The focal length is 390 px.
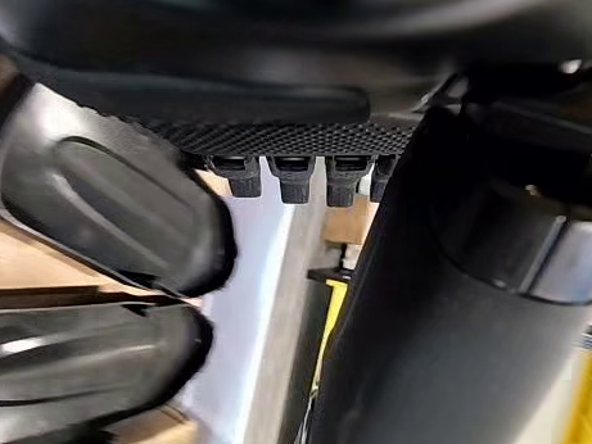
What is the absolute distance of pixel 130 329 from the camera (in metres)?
0.342

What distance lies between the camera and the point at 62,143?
0.265 metres

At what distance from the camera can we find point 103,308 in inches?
12.83

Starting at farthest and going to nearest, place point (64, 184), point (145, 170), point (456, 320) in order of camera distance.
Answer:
point (145, 170) → point (64, 184) → point (456, 320)

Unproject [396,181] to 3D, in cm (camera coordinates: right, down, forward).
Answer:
(1.7, -0.7, 6.5)

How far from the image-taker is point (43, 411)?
0.285 meters

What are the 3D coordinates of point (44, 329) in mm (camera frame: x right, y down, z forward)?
(-180, 78, 289)

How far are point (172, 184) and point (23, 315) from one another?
0.141 meters

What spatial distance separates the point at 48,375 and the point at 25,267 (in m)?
0.079

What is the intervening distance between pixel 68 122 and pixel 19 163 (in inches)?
1.52

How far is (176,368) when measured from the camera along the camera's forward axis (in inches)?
15.60

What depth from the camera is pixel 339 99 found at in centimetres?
5.6

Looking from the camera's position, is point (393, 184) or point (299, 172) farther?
point (299, 172)

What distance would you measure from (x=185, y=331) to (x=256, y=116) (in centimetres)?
37.6

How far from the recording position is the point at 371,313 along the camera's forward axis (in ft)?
0.219

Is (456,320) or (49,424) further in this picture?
(49,424)

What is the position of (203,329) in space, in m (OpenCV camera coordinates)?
(-0.100, 0.118, 0.426)

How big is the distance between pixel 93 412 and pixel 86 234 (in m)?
0.147

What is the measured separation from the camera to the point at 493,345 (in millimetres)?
59

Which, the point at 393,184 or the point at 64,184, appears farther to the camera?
the point at 64,184

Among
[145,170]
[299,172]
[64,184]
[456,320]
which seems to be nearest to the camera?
[456,320]

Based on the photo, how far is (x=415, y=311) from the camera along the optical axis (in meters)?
0.061

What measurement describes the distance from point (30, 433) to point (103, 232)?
14.7 cm
